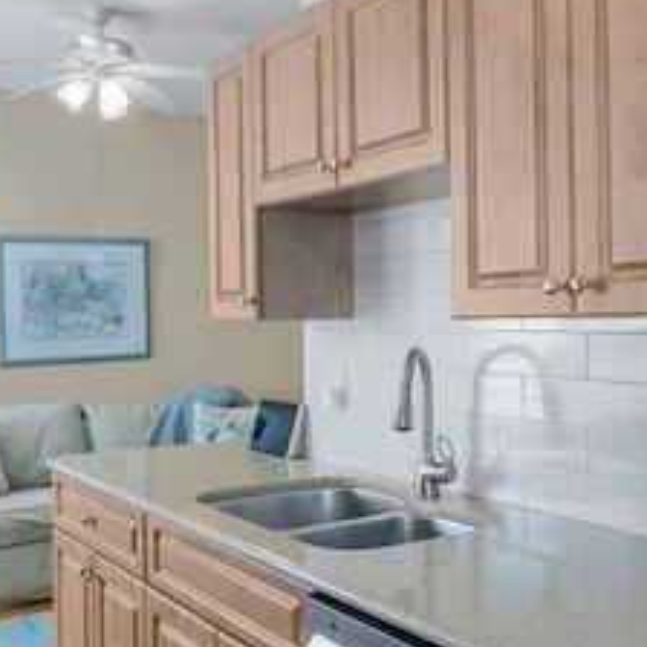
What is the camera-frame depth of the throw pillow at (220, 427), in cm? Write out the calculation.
Edges: (190, 421), (255, 424)
Real size across the line of sight ≈ 33.3 cm
Size in pixels = √((255 - 190)² + (424 - 421)²) = 65 px
Focal length ≈ 930 px
Distance = focal length · real size / size in pixels = 930 · 33.3 / 65 = 476.4 cm
